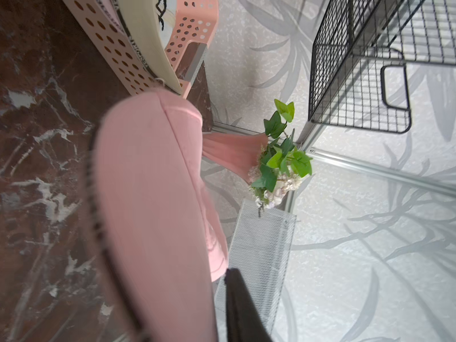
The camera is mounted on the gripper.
The horizontal and vertical correction to target the pink perforated basket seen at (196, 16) is 3.1 cm left and 16.6 cm up.
The axial distance from the jaws to the pink perforated basket is 37.5 cm.
